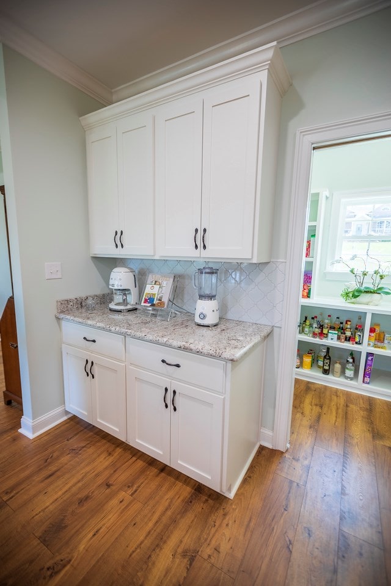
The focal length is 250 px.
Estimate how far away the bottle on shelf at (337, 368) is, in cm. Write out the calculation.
Edges: (338, 360), (336, 377)
Physical size ~ 18.8 cm
Apparent size = sqrt((338 - 336)**2 + (377 - 360)**2) = 17 px
Distance from the camera = focal length * physical size / apparent size = 250 * 18.8 / 17 = 276.5 cm
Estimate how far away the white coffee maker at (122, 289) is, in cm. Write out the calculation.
Edges: (123, 266), (123, 312)
Physical size ~ 36.5 cm
Apparent size = 312 - 266 = 46 px
Distance from the camera = focal length * physical size / apparent size = 250 * 36.5 / 46 = 198.4 cm
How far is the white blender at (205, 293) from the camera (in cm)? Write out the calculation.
Edges: (206, 267), (206, 326)
Physical size ~ 39.2 cm
Apparent size = 326 - 267 = 59 px
Distance from the camera = focal length * physical size / apparent size = 250 * 39.2 / 59 = 166.1 cm
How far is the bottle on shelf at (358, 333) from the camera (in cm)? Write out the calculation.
Edges: (358, 323), (358, 344)
Physical size ~ 21.9 cm
Apparent size = 344 - 323 = 21 px
Distance from the camera = focal length * physical size / apparent size = 250 * 21.9 / 21 = 260.7 cm
